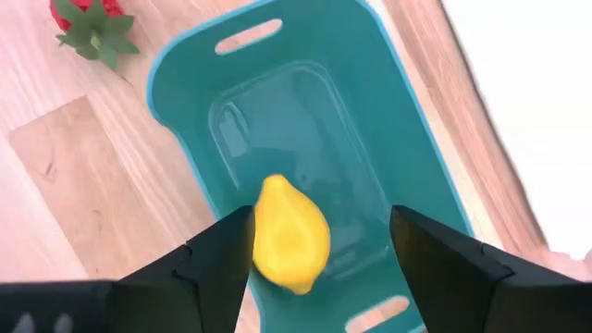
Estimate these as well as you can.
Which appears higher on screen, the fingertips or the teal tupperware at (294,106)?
In the camera image, the teal tupperware at (294,106) appears higher than the fingertips.
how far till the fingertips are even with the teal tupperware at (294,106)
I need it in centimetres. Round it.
The teal tupperware at (294,106): 9cm.
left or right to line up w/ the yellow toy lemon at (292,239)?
left
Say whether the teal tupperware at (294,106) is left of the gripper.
Yes
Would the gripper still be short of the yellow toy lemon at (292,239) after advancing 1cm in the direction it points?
Yes
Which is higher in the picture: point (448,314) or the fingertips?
In the picture, the fingertips appear higher than point (448,314).
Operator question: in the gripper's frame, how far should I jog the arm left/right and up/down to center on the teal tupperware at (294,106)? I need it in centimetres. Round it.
Move the gripper 1cm left and 3cm up.
